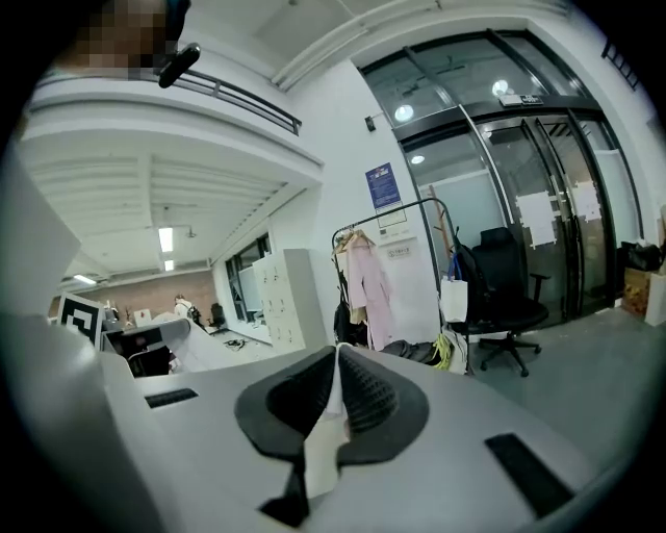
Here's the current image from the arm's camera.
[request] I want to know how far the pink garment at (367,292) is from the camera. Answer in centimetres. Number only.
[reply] 123.3
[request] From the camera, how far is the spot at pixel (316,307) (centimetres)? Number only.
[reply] 228.1
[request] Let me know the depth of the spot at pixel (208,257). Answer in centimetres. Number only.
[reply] 511.1
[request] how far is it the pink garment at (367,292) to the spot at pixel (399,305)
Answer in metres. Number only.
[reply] 0.674
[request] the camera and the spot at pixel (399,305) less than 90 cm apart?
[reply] No
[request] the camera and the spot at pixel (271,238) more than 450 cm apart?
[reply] No
